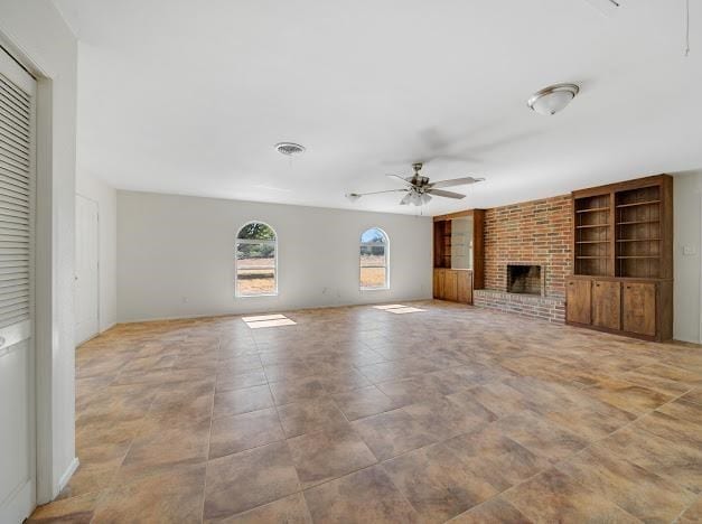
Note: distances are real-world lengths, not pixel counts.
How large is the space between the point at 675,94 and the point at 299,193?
4.80 metres

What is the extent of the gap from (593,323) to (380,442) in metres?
4.97

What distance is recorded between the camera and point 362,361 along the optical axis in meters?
3.44

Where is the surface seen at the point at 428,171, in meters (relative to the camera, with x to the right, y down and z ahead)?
(1.10, -1.29, 4.09)

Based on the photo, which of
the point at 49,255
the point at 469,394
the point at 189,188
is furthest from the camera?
the point at 189,188

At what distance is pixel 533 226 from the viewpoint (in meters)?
6.28

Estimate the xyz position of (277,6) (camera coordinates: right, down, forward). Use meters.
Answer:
(-0.37, -1.28, 1.43)

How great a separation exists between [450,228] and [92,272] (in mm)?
8193

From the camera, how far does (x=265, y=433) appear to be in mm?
2010

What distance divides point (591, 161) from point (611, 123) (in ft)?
4.28

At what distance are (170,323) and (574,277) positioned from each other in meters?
7.52

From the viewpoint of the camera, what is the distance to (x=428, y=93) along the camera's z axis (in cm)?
216

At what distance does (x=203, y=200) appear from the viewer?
5.96 metres

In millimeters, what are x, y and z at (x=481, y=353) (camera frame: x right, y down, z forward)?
(1693, 1179, 3699)

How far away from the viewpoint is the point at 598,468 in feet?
5.45

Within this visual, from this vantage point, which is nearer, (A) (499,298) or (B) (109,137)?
(B) (109,137)

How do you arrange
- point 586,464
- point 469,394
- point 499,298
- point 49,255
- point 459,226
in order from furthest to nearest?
point 459,226 > point 499,298 > point 469,394 > point 586,464 > point 49,255

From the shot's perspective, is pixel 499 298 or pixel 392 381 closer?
pixel 392 381

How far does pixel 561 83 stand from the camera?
6.61 ft

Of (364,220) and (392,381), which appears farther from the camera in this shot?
(364,220)

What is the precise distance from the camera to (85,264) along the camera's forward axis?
4.32m

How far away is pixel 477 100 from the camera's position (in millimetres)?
2240

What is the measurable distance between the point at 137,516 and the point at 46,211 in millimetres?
1536
